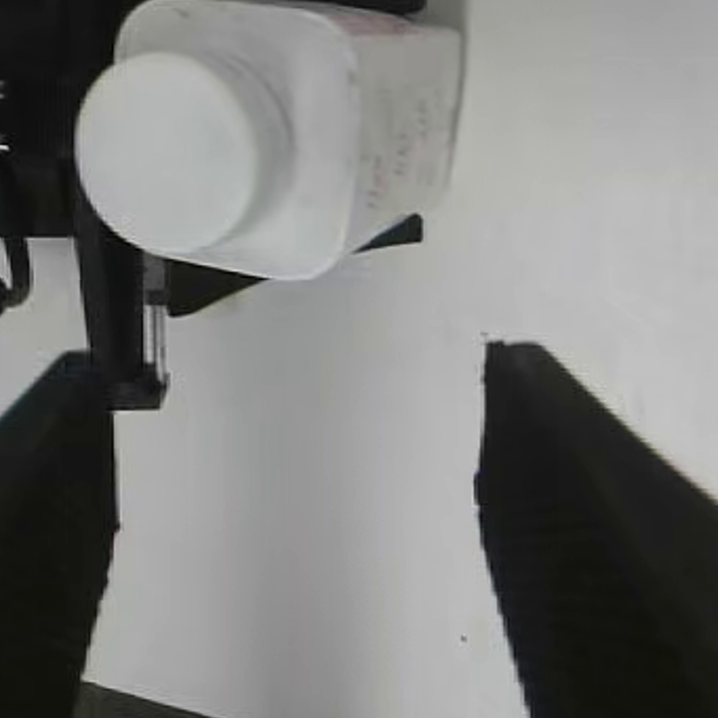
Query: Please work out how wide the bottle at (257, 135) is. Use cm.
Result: 5.7 centimetres
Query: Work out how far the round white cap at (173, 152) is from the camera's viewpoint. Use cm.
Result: 19.4 centimetres
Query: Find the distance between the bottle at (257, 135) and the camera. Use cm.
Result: 18.9 centimetres
